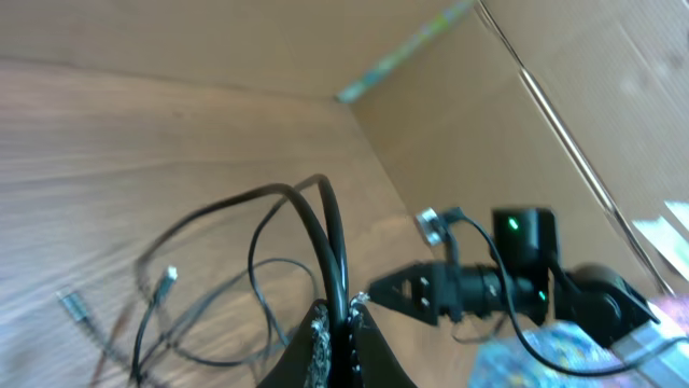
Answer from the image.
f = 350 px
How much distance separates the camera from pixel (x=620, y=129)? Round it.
77 cm.
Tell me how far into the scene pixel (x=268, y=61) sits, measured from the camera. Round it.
68 cm.
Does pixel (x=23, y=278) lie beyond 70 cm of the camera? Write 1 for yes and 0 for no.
0
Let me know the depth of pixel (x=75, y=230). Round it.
37 cm.
